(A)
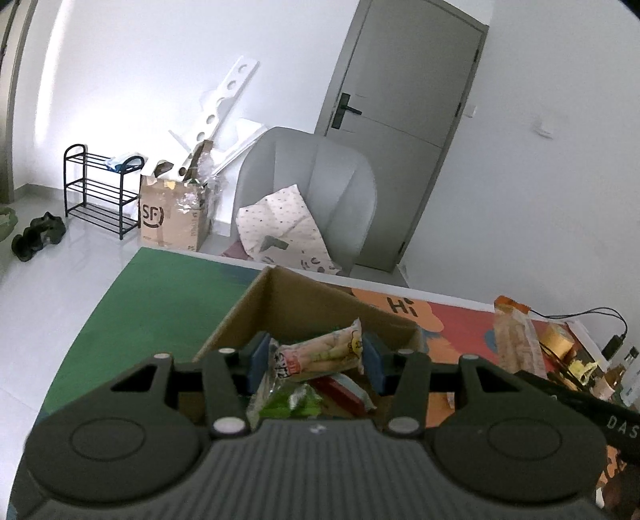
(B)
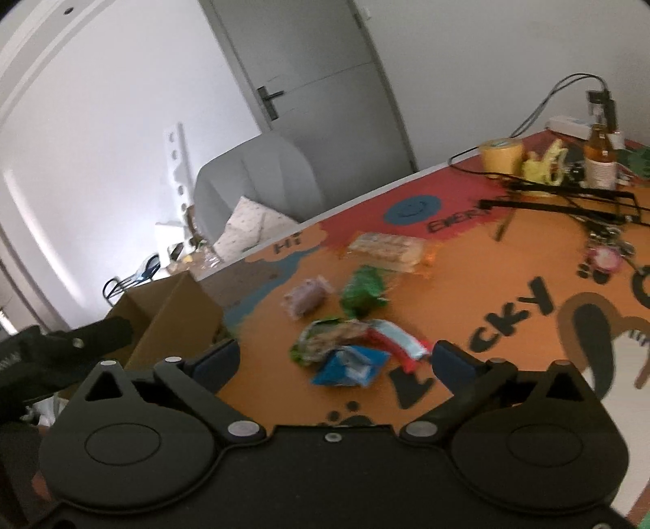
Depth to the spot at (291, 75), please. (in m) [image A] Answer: The camera is 1.49 meters from the spot at (291, 75).
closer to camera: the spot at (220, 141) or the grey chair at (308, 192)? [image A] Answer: The grey chair at (308, 192) is closer.
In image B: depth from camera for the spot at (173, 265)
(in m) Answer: Somewhere near 1.74 meters.
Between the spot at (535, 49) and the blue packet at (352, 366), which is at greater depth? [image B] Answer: The spot at (535, 49), by depth.
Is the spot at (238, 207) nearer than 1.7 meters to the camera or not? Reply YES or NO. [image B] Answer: YES
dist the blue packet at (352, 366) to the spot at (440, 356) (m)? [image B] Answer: I'd say 0.14 meters.
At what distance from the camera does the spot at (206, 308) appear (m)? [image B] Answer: Close to 0.35 meters.
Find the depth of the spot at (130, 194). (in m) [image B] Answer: It's 1.74 meters away.
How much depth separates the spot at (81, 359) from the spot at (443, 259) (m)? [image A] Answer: 1.45 meters, approximately.
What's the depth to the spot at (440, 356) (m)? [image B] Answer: It's about 0.11 meters away.
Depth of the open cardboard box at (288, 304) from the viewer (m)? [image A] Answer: It's 0.29 meters away.
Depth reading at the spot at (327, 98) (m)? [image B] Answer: I'd estimate 1.71 meters.
